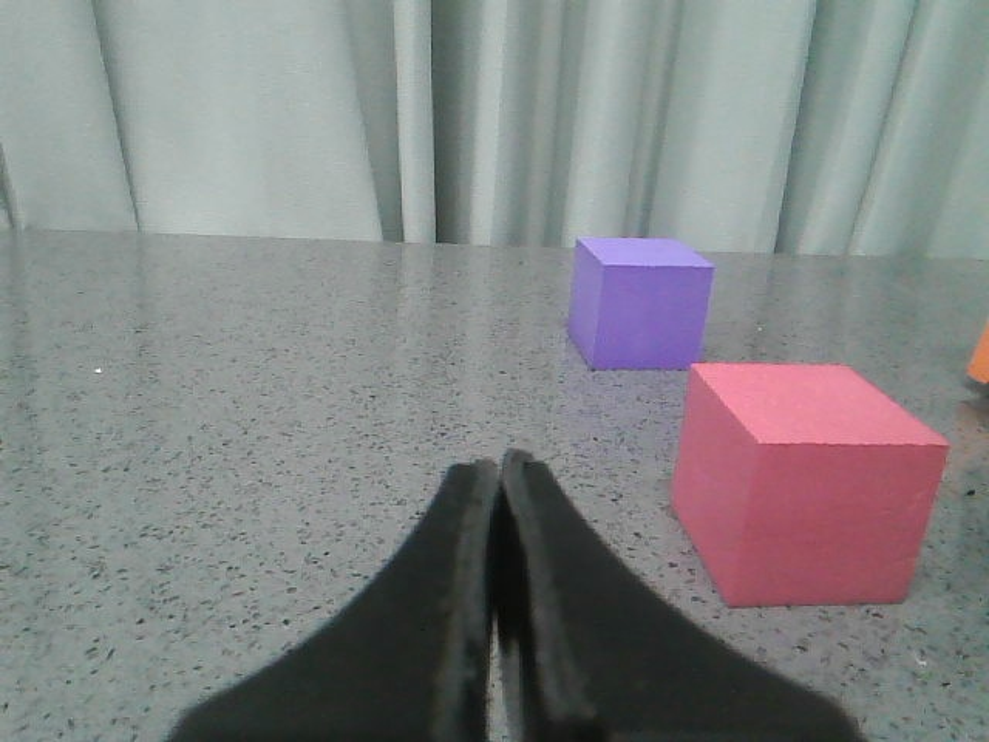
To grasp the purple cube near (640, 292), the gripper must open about 8 cm.
